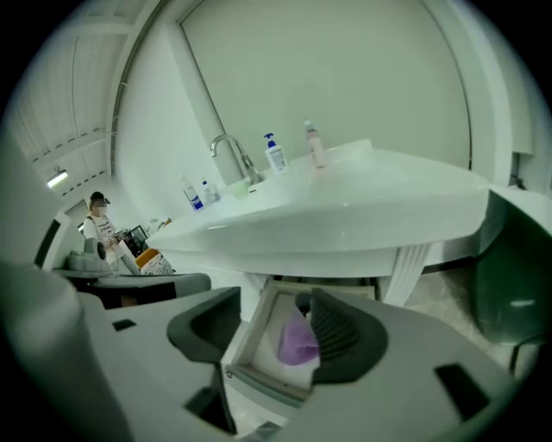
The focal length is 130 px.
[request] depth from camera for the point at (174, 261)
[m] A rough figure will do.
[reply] 0.50 m
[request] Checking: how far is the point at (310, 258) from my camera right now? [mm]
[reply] 186 mm
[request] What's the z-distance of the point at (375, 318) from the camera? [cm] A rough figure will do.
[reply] 4 cm
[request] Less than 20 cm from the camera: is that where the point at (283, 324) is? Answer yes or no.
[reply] no
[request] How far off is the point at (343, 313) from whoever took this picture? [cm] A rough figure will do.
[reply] 5 cm
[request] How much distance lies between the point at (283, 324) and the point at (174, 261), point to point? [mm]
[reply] 551 mm
